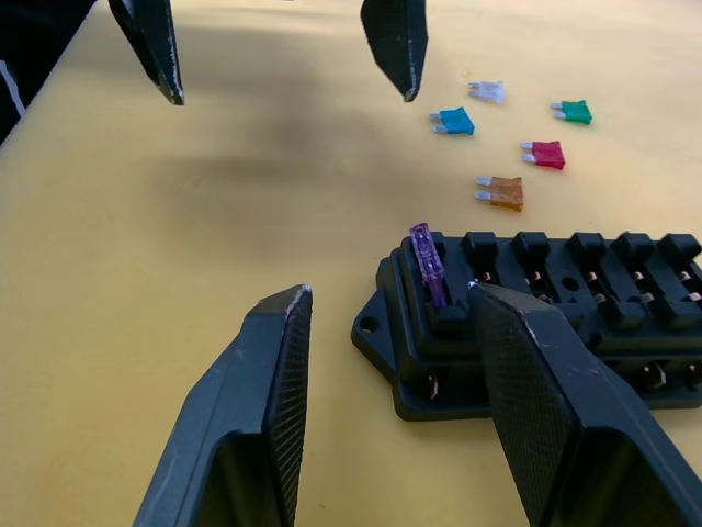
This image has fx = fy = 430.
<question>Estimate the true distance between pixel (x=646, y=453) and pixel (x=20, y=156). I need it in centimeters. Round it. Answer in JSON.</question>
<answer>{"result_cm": 20}</answer>
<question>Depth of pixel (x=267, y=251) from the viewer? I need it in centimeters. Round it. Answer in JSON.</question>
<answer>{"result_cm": 14}</answer>
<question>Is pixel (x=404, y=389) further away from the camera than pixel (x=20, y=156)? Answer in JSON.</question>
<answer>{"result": false}</answer>
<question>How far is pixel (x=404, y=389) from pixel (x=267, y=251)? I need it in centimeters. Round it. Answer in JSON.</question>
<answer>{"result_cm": 6}</answer>
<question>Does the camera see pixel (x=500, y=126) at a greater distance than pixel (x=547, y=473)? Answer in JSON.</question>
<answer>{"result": true}</answer>
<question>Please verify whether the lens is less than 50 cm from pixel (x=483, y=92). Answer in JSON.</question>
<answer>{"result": true}</answer>
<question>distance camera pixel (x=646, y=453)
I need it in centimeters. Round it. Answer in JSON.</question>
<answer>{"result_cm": 5}</answer>
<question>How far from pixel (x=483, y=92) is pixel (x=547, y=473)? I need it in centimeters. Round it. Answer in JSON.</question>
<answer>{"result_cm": 20}</answer>
